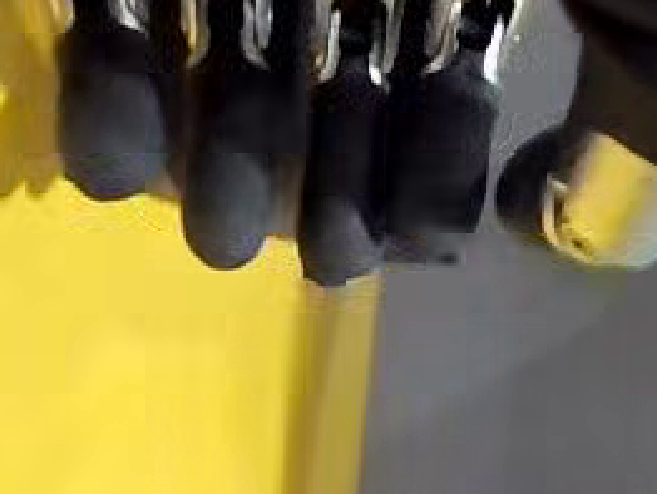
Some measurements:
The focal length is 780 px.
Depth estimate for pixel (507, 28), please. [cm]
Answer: ~11.2 cm
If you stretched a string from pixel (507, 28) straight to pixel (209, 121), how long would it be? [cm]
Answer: ~4.4 cm
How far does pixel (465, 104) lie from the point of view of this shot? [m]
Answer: ~0.113 m
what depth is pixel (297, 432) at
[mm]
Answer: ~336 mm
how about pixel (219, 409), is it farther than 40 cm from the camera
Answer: no
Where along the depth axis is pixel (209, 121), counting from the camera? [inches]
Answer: ~4.4 in
